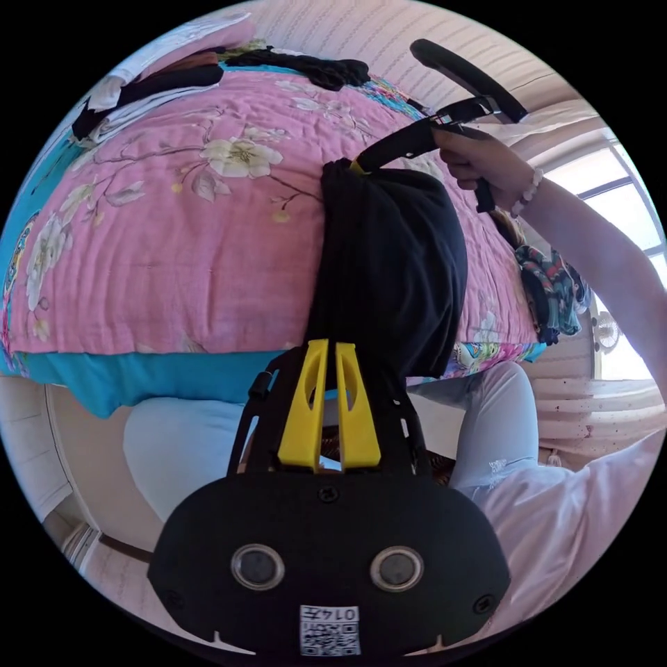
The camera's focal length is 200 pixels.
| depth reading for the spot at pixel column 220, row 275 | 5.1 in |
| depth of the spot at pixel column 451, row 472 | 11.2 in |
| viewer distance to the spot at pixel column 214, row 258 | 5.0 in |
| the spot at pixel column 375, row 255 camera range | 5.9 in |
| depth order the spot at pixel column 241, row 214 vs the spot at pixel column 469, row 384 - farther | The spot at pixel column 469, row 384 |
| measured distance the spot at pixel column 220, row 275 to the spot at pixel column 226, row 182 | 3.9 in |
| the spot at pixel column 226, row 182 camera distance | 5.1 in |
